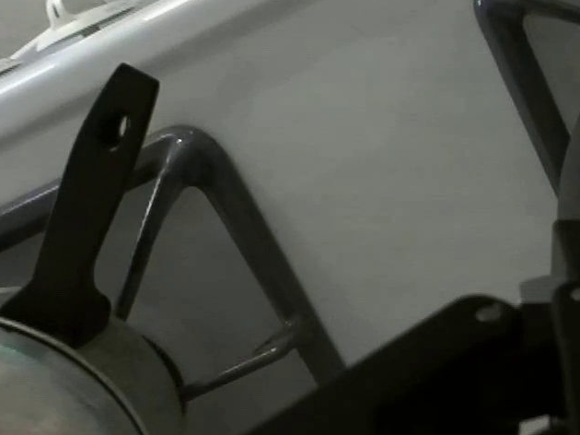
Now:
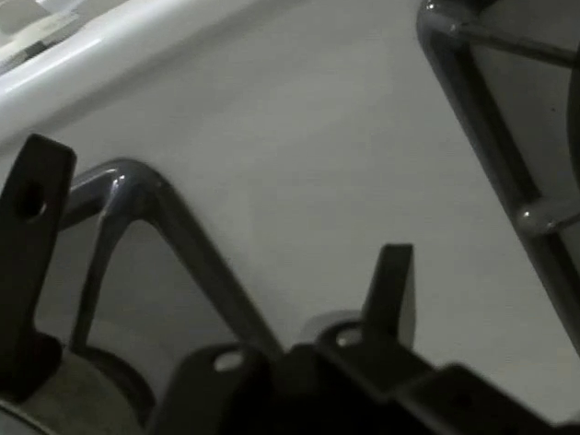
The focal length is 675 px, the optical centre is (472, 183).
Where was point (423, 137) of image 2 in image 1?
[475, 110]
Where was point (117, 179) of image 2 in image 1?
[175, 142]
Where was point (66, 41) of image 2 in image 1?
[137, 13]
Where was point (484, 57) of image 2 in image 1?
[535, 34]
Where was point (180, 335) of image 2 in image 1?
[219, 316]
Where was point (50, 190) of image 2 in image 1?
[132, 119]
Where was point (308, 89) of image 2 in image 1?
[367, 60]
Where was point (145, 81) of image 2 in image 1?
[211, 48]
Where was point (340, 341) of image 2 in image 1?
on the gripper
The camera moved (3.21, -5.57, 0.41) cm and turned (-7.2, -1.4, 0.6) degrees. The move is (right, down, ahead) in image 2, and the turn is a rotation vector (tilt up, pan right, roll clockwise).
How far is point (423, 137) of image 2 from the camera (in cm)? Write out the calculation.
Same point in image 1: (475, 110)
Lens distortion: small
Without the rotation = (475, 110) rotated by (7.2, 1.4, -0.6) degrees = (491, 22)
Disparity in y = 22 - 137 = -115 px
Pixels from centre = 22 - 183 = -161 px
Depth = (focal length * move down - pixels from centre * move ahead) / disparity = (675 * (-5.57) - (-161) * 0.41) / (-115) = (-3759.75 - (-66.01)) / (-115) = -3693.74 / (-115) = 32.1 cm
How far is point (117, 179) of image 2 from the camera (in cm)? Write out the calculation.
Same point in image 1: (175, 142)
Lens distortion: small
Without the rotation = (175, 142) rotated by (7.2, 1.4, -0.6) degrees = (189, 60)
Disparity in y = 60 - 179 = -119 px
Pixels from centre = 60 - 183 = -123 px
Depth = (focal length * move down - pixels from centre * move ahead) / disparity = (675 * (-5.57) - (-123) * 0.41) / (-119) = (-3759.75 - (-50.43)) / (-119) = -3709.32 / (-119) = 31.2 cm
